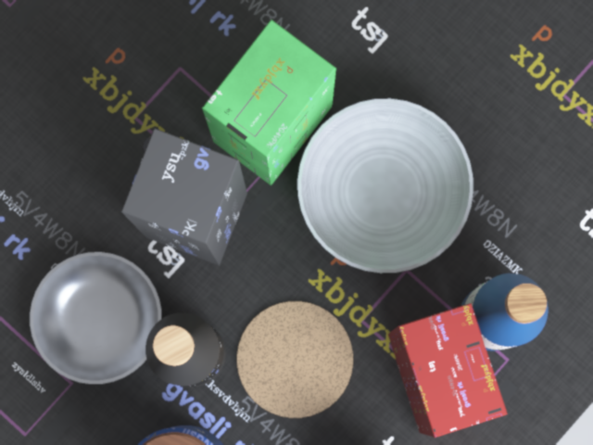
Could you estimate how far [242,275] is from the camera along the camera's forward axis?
1.487 meters

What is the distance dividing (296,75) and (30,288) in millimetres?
342

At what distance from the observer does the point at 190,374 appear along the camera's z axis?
4.328 feet

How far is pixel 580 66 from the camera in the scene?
1507 mm

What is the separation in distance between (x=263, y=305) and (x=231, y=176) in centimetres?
23.2

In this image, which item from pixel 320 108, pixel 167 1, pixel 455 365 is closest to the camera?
pixel 455 365

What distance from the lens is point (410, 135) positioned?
58.49 inches

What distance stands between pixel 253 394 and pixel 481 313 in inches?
9.74

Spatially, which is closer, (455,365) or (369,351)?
(455,365)

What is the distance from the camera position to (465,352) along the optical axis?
1312 mm

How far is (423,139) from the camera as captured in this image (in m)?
1.482

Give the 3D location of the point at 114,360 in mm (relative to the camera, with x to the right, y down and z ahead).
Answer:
(-164, 124, 1470)

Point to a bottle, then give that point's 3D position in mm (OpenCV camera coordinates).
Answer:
(509, 311), at (163, 68, 1254)

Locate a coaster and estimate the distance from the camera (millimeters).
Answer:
(295, 359), 1475 millimeters

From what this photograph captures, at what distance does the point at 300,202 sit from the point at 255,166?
0.051 metres

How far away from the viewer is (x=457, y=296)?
1.484 m

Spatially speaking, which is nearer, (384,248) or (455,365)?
(455,365)

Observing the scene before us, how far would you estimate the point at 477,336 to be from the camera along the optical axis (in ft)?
4.307

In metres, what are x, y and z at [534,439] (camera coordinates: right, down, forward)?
(0.214, 0.196, 1.470)
